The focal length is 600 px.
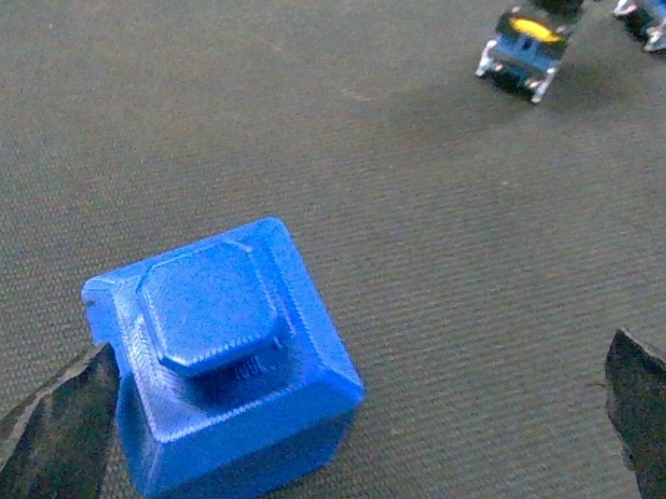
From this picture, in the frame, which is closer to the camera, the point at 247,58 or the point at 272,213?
the point at 272,213

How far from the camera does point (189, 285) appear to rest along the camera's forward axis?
0.104 m

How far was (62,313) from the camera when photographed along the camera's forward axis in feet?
0.634

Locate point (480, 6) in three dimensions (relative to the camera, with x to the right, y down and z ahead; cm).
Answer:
(7.3, -12.0, 29.5)

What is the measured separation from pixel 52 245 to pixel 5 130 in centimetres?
6.3

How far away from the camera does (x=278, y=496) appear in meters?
0.170

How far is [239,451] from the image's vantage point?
112 mm

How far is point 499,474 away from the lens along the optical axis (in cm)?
17.9

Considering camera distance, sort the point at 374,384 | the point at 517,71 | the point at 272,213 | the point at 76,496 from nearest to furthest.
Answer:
1. the point at 76,496
2. the point at 374,384
3. the point at 272,213
4. the point at 517,71

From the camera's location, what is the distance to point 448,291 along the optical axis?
0.209m

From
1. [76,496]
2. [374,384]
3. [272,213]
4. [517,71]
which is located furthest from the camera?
[517,71]

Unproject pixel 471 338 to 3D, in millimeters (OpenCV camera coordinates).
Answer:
(46, 30, 201)

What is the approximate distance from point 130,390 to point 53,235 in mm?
119

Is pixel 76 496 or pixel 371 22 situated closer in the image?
pixel 76 496

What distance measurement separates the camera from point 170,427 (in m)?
0.106

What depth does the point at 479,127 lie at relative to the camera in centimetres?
25.2

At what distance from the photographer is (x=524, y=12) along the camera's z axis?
0.761ft

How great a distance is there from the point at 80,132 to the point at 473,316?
0.548 feet

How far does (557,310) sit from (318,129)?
114 mm

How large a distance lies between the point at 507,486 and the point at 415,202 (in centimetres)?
10.2

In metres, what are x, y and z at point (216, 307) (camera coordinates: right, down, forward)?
(-0.020, 0.010, 0.103)
